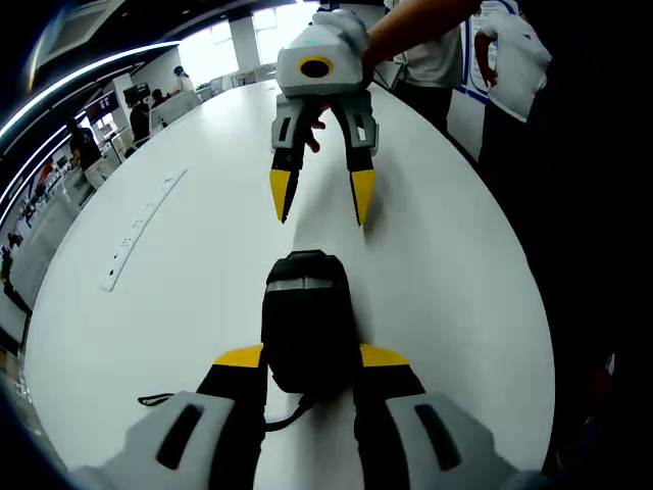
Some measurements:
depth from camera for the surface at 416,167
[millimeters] 303 millimeters
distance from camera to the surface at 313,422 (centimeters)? 11.8 centimeters
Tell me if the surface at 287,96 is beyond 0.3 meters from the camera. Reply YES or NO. NO
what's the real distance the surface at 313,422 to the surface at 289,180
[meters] 0.201 meters
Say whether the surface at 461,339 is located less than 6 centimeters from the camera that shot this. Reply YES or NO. NO
